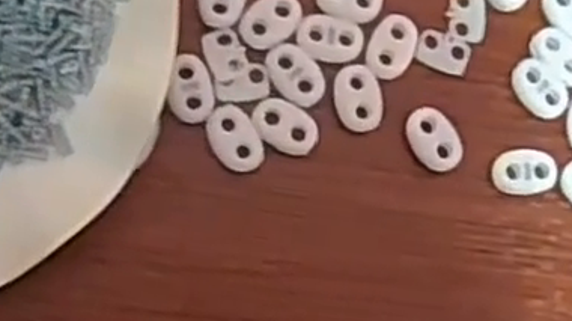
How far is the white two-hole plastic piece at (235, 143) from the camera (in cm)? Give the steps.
Edge pixels: (217, 106), (250, 172)
Real size: about 2.4 cm
Size in the image = sqrt((250 - 217)^2 + (172 - 106)^2) = 74 px
Focal length: about 970 px
Distance = focal length * real size / size in the image = 970 * 2.4 / 74 = 31.5 cm
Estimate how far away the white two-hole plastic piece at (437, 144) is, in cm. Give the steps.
Edge pixels: (415, 109), (452, 171)
Real size: about 2.5 cm
Size in the image = sqrt((452 - 415)^2 + (171 - 109)^2) = 72 px
Distance = focal length * real size / size in the image = 970 * 2.5 / 72 = 33.7 cm
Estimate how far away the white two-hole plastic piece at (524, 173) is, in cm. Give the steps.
Edge pixels: (489, 173), (559, 173)
Real size: about 2.4 cm
Size in the image = 559 - 489 = 70 px
Distance = focal length * real size / size in the image = 970 * 2.4 / 70 = 33.3 cm
